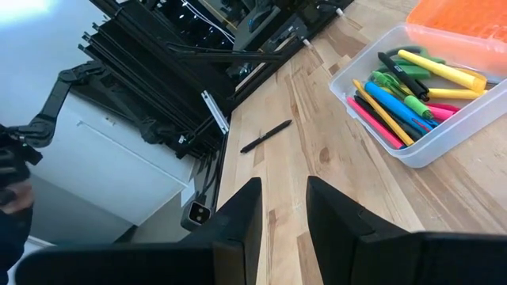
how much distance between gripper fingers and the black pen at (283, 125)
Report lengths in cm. Looks like 39.9 centimetres.
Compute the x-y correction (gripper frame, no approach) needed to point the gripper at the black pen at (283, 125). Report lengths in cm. Move 3.7 centimetres right and 8.9 centimetres down.
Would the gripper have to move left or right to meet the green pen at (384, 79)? Right, I think.
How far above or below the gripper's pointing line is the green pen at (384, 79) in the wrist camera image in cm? 1.6 centimetres up relative to the gripper axis.
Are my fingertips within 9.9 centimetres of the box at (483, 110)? No
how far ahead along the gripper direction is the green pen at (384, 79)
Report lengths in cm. Approx. 24.5 centimetres.
